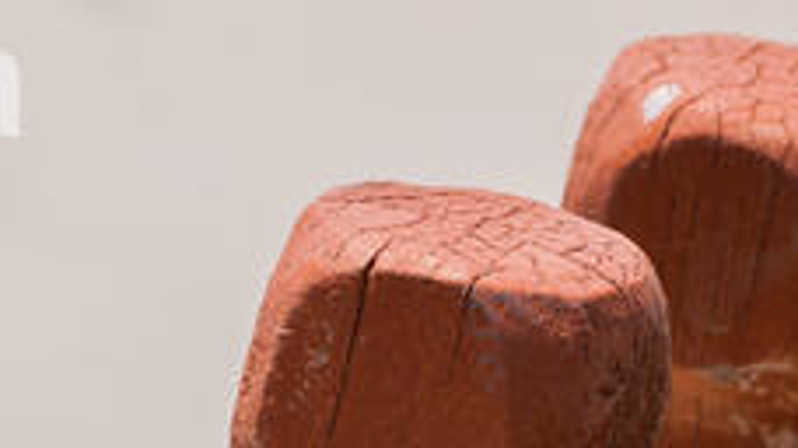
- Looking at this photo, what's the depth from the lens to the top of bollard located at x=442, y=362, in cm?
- Roughly 86.1 cm from the viewpoint.
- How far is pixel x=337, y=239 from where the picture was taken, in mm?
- Maybe 876 mm.
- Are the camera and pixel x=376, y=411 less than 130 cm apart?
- yes
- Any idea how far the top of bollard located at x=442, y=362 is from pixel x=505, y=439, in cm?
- roughly 2.2 cm
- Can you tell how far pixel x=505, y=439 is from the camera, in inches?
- Pixel x=505, y=439 sits about 33.9 in away.
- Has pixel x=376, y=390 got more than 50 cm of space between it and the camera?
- yes
